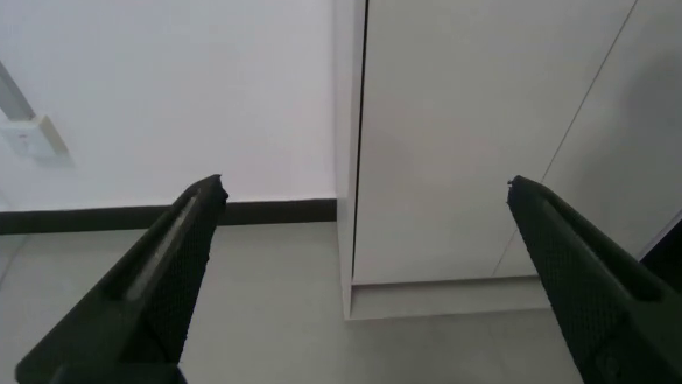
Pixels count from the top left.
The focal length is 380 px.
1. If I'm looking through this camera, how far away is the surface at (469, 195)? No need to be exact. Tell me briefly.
Roughly 22 inches.
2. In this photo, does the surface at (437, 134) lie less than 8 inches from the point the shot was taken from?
No.
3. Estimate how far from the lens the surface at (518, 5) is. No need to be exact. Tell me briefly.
15 inches or so.
